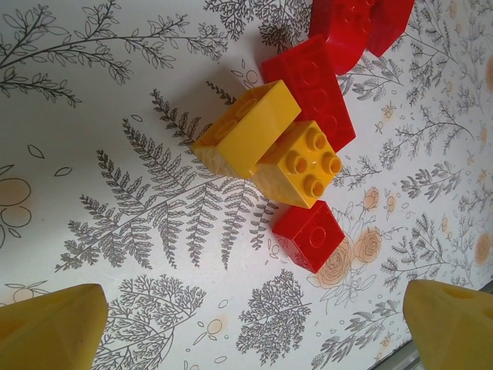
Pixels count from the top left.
Query: Before grasping the small red brick at (314, 235), does the gripper need to go left?
1: No
2: Yes
Result: 1
Query: my fingertips and the four-stud yellow brick at (298, 163): how far apart?
1: 0.043 m
2: 0.110 m
3: 0.069 m
Result: 3
Query: how to center the jaws on the smooth-faced yellow brick at (246, 126)? left or right, up or down, how much
1: left 0.003 m, up 0.037 m
2: left 0.003 m, down 0.037 m
Result: 1
Query: In the wrist cam, what up/down offset separates the end effector's pointing axis from the longer red brick at (312, 85)?
1: up 0.050 m
2: down 0.050 m
Result: 1
Query: how far is the smooth-faced yellow brick at (246, 126) in front of gripper along the direction its pointing
1: 0.123 m
2: 0.088 m
3: 0.062 m
Result: 3
Query: L/R offset to the longer red brick at (312, 85) from the tips?
1: left 0.032 m
2: right 0.032 m
Result: 2
Query: What distance along the pointing axis separates the jaws from the small red brick at (314, 235)?
1: 0.163 m
2: 0.036 m
3: 0.017 m
4: 0.076 m
Result: 4
Query: How far must I push the gripper forward so the fingertips line up with the longer red brick at (312, 85)?
1: 0.102 m
2: 0.184 m
3: 0.591 m
4: 0.329 m
Result: 1
